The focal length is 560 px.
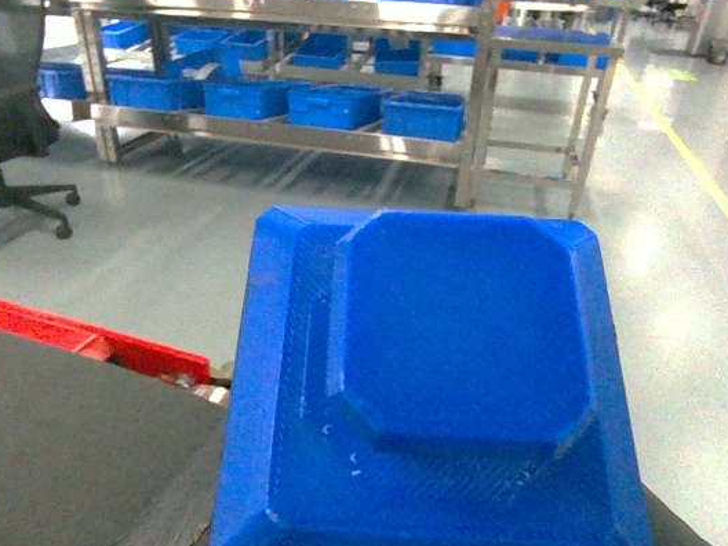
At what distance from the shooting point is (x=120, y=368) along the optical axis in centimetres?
43.3

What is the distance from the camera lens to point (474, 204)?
9.420ft

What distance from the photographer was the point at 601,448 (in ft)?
0.208

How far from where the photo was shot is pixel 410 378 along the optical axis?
0.192ft

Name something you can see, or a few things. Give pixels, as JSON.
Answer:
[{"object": "bright blue crates", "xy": [425, 112]}]

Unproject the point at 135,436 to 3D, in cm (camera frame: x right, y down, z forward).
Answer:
(-15.8, 11.3, 37.9)

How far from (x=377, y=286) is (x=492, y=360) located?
0.015 meters

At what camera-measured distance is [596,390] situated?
6.1 cm

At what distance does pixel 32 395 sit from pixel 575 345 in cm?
43.7

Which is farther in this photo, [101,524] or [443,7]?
[443,7]

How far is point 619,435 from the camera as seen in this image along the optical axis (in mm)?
66

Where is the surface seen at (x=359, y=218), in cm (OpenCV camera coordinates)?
(-0.1, -0.7, 7.1)

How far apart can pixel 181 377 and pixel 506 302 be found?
0.418 m

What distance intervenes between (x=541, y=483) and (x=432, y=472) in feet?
0.040

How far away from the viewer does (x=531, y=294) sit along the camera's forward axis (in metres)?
0.065

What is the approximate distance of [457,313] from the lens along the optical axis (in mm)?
63

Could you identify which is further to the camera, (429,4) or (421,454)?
(429,4)

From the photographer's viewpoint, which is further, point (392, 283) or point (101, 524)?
point (101, 524)
